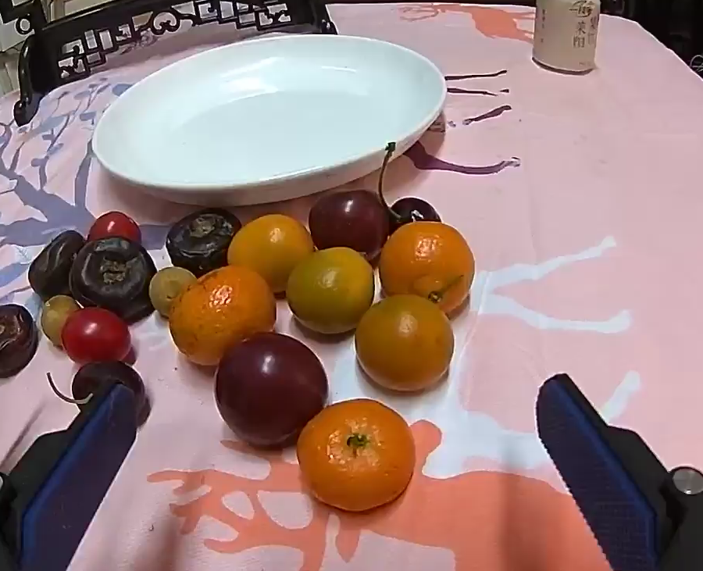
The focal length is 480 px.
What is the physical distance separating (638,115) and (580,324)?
0.796 feet

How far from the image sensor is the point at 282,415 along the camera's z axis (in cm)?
15.7

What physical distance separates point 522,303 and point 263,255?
0.391 feet

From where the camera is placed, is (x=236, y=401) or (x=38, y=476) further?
(x=236, y=401)

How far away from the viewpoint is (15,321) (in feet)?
0.663

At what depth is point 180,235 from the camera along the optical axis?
0.765 feet

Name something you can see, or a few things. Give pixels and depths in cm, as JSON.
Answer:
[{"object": "desk", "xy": [658, 219], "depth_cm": 23.7}, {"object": "plate", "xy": [268, 119], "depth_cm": 34.6}, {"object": "fruits", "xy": [268, 297], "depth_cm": 19.0}, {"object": "plum", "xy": [270, 390], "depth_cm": 15.5}, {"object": "small mandarin", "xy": [357, 452], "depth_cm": 14.2}, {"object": "can", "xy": [566, 23], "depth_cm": 36.5}]

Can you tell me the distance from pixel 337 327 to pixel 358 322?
0.052 ft

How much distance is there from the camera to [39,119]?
438mm

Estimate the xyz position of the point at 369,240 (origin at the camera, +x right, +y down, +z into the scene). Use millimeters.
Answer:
(8, -21, 221)

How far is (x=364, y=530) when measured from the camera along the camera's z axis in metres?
0.146

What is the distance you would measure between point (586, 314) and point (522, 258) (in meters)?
0.045

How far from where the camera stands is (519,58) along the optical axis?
0.427 metres

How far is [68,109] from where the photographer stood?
43.9 centimetres

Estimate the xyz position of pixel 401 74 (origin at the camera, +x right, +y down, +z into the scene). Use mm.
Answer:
(40, -166, 354)

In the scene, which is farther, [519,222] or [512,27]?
[512,27]

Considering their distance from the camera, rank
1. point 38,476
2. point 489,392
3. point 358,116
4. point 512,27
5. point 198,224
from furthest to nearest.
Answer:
point 512,27
point 358,116
point 198,224
point 489,392
point 38,476

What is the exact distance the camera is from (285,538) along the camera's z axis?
0.475 feet
